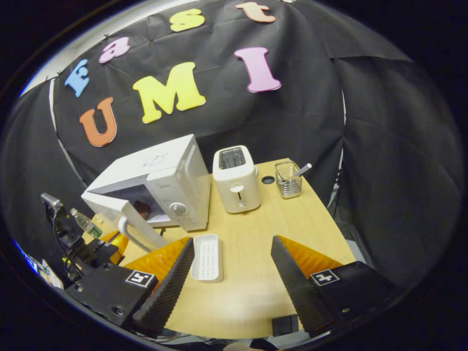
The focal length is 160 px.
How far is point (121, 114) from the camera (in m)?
0.652
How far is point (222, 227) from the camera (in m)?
0.471
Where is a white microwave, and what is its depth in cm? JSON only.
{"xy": [158, 178], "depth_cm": 34.4}
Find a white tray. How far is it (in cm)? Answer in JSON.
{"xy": [206, 269], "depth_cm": 33.8}
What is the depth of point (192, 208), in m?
0.412
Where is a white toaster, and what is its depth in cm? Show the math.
Location: (234, 169)
Edges: (215, 184), (256, 175)
Size in the image = √((256 - 215)² + (184 - 175)²) = 42 px
Real size ≈ 12.0 cm
Distance from the camera = focal length × real size / size in the image = 160 × 12.0 / 42 = 45.7 cm
